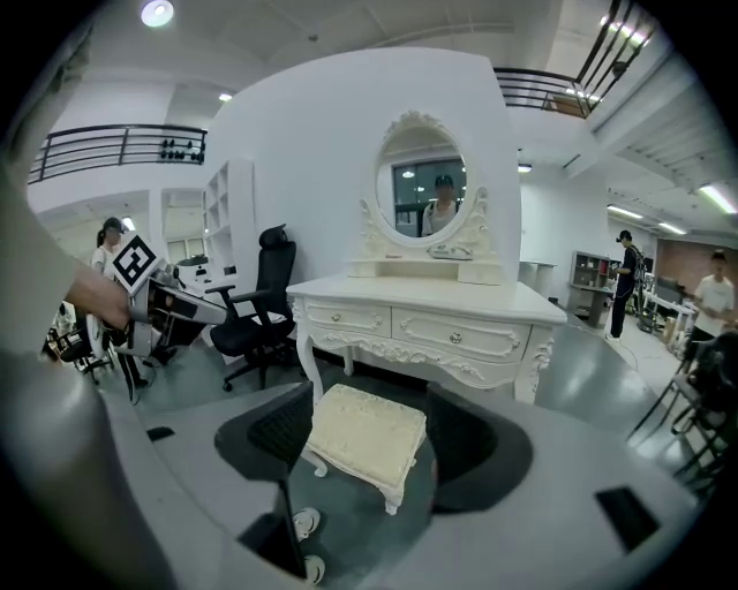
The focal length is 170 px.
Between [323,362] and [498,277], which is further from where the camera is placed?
[323,362]

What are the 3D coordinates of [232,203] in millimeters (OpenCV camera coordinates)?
(-1194, -846, 1188)

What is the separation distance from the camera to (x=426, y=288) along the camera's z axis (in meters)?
0.590

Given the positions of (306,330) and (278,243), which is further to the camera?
(278,243)

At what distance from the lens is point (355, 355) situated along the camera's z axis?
1.247 metres

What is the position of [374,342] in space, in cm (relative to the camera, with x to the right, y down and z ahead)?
(2.0, 15.2, 59.9)

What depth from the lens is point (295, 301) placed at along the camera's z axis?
0.745 m

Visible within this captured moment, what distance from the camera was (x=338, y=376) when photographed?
49.04 inches

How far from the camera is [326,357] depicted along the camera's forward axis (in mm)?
1432

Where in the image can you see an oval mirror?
(423, 181)

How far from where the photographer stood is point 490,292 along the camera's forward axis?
0.518 metres

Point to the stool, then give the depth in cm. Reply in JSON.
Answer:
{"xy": [366, 437], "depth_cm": 41.3}

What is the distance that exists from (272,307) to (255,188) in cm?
115.0

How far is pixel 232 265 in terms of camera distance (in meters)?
1.741

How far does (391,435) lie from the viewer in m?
0.416

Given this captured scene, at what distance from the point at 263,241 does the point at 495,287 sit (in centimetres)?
152.8

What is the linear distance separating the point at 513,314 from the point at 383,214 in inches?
29.20

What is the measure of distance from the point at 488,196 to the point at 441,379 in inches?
40.08

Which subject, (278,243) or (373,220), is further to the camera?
(278,243)
